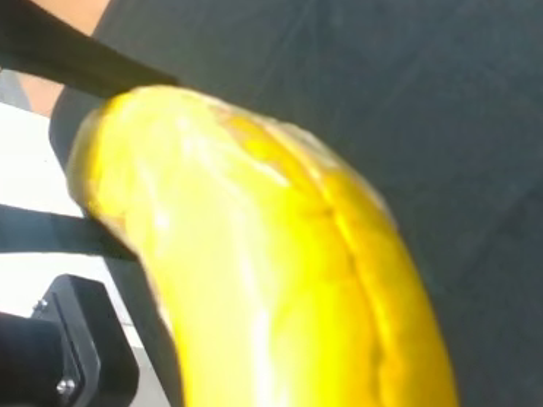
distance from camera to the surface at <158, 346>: 51.7cm
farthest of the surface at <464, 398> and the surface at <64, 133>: The surface at <64, 133>
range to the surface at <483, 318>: 35.3cm
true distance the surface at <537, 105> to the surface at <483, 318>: 8.7cm
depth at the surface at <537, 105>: 35.5cm
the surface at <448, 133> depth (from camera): 38.6cm
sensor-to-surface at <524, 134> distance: 35.7cm
